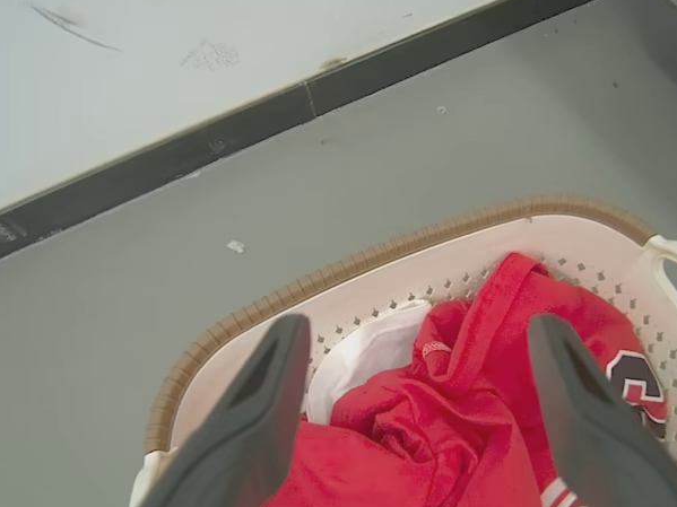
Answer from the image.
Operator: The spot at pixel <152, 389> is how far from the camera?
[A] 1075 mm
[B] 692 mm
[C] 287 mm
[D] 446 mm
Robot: [D]
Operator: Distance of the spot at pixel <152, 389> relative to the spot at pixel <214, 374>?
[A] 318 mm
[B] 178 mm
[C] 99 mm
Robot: [B]
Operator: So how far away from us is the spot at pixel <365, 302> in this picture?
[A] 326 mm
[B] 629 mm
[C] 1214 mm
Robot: [A]
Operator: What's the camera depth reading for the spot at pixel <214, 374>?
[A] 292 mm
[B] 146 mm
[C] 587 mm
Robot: [A]
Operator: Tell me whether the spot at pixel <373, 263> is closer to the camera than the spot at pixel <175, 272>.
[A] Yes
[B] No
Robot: [A]
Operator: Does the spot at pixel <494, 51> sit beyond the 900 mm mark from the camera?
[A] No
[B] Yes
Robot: [A]
